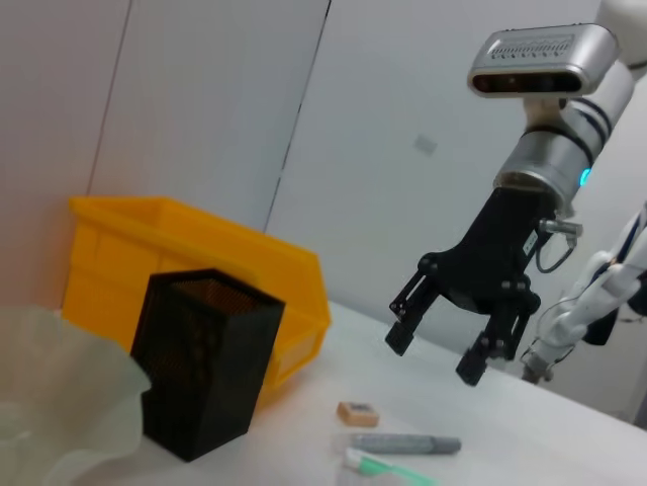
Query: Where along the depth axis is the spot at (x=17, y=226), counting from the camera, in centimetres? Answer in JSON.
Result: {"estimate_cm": 50.6}
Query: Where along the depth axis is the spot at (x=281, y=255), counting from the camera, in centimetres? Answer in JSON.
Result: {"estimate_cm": 60.0}
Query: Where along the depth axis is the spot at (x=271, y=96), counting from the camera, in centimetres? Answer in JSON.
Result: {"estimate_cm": 84.2}
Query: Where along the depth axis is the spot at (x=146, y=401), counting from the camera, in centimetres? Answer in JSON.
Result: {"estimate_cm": 42.9}
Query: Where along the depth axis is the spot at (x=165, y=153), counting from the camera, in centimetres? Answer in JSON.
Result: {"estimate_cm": 66.1}
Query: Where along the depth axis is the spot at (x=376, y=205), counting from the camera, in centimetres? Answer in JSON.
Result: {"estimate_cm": 90.8}
